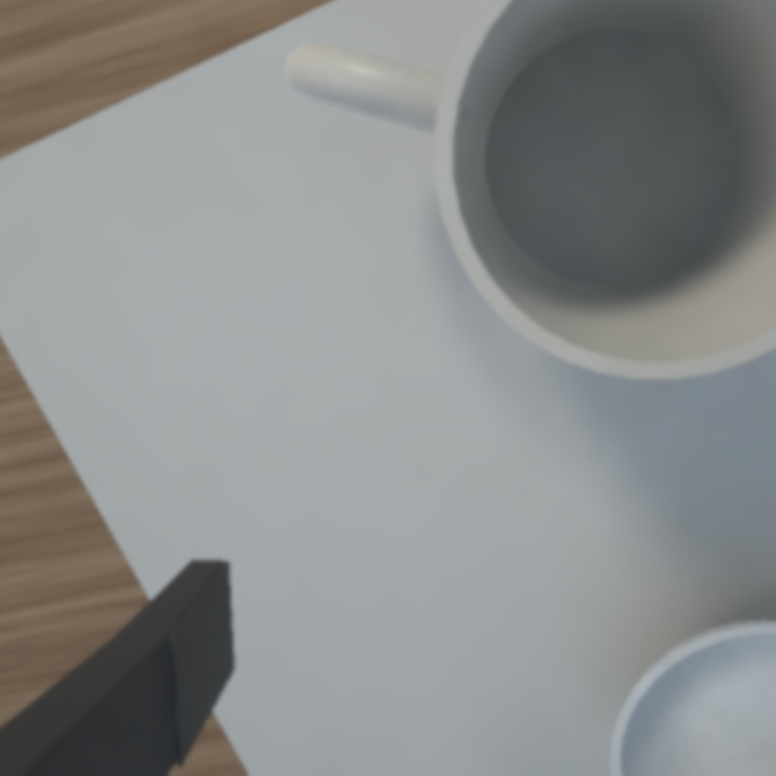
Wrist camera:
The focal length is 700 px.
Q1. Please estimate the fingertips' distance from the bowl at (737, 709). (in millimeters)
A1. 145 mm

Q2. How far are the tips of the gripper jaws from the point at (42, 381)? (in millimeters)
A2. 178 mm

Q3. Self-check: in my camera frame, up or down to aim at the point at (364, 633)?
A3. down

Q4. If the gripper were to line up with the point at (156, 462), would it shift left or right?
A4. left

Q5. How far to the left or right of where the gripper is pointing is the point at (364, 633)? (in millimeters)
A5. 47 mm to the left

